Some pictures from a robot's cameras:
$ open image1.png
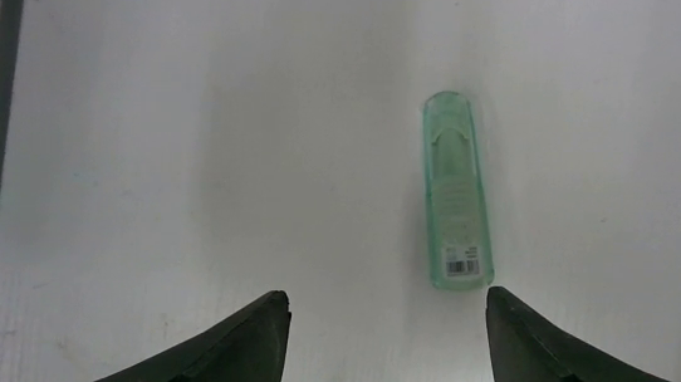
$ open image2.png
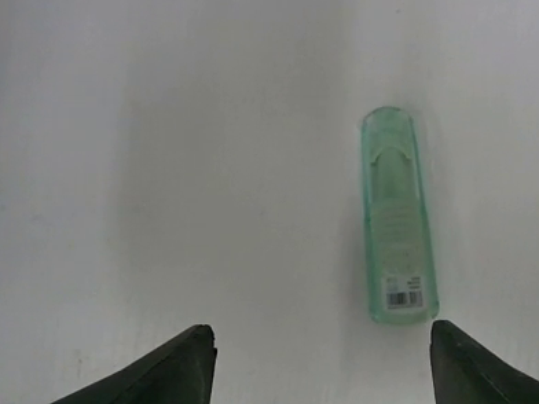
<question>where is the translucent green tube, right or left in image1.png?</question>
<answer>right</answer>
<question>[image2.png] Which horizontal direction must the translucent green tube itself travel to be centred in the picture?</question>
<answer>left</answer>
